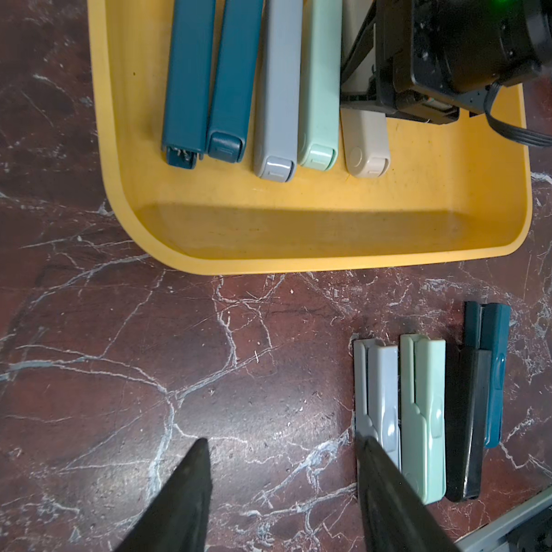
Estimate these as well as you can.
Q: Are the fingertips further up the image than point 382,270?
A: no
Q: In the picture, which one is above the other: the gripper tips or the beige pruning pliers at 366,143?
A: the beige pruning pliers at 366,143
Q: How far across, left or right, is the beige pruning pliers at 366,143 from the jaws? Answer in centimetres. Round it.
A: 7 cm right
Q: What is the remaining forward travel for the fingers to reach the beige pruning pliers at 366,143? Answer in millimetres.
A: 215 mm
